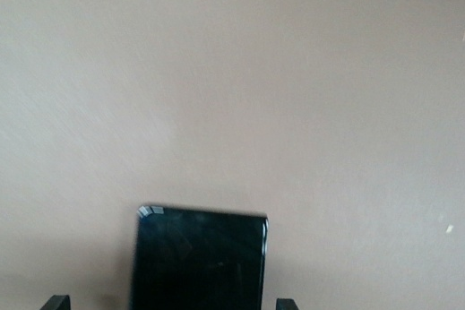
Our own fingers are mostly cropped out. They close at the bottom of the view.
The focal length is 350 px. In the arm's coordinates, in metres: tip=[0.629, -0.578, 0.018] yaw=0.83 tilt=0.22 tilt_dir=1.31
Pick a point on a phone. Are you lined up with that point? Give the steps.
Phone: at (199, 297)
Spot straight below the gripper: (174, 305)
Offset right in the image ≈ 0.010 m
Offset up in the image ≈ 0.007 m
Image right, in the arm's axes = (cos(yaw), sin(yaw)) = (cos(0.83), sin(0.83)) = (0.675, 0.738)
Image up, in the arm's axes = (-sin(yaw), cos(yaw)) = (-0.738, 0.675)
Move = offset right × image right + offset up × image up = 0.010 × (0.675, 0.738) + 0.007 × (-0.738, 0.675) = (0.002, 0.012) m
Target = tip + move = (0.629, -0.578) + (0.002, 0.012) = (0.631, -0.566) m
Distance to move = √(0.002² + 0.012²) = 0.012 m
Lined up (within 0.02 m)? 0.012 < 0.02, so yes
